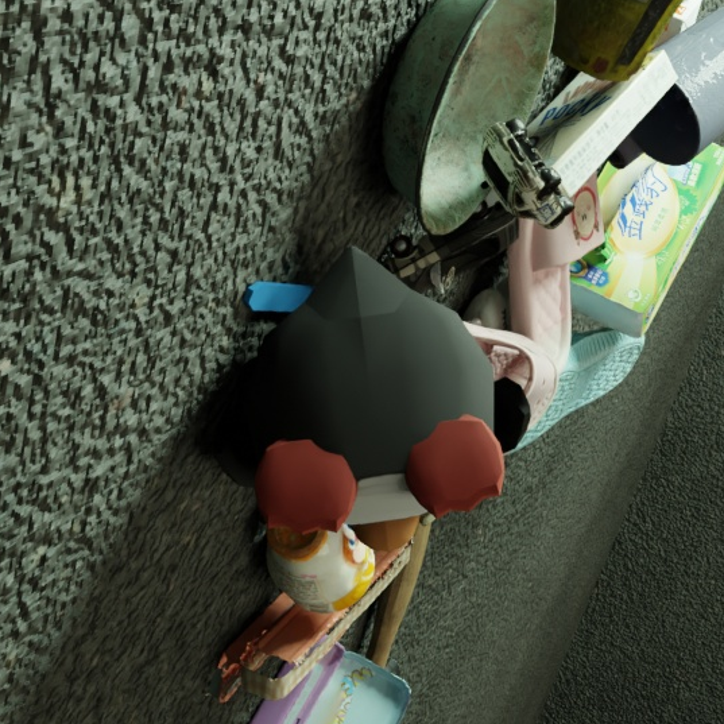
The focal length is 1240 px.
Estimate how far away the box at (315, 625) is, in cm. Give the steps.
Edge pixels: (410, 545), (261, 695)
True size ≈ 14.5 cm
Size in the image = √((410 - 261)² + (695 - 545)²) = 211 px
Depth = focal length · true size / size in the image = 1240 · 14.5 / 211 = 85.2 cm
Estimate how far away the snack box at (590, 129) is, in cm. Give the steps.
Edge pixels: (500, 169), (678, 76)
True size ≈ 13.8 cm
Size in the image = √((678 - 500)² + (169 - 76)²) = 201 px
Depth = focal length · true size / size in the image = 1240 · 13.8 / 201 = 85.1 cm
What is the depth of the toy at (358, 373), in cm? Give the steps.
Edge pixels: (212, 440), (498, 442)
True size ≈ 15.8 cm
Size in the image = √((498 - 212)² + (442 - 440)²) = 286 px
Depth = focal length · true size / size in the image = 1240 · 15.8 / 286 = 68.5 cm
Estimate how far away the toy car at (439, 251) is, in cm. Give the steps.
Edge pixels: (380, 263), (516, 218)
True size ≈ 8.8 cm
Size in the image = √((516 - 380)² + (263 - 218)²) = 143 px
Depth = focal length · true size / size in the image = 1240 · 8.8 / 143 = 76.3 cm
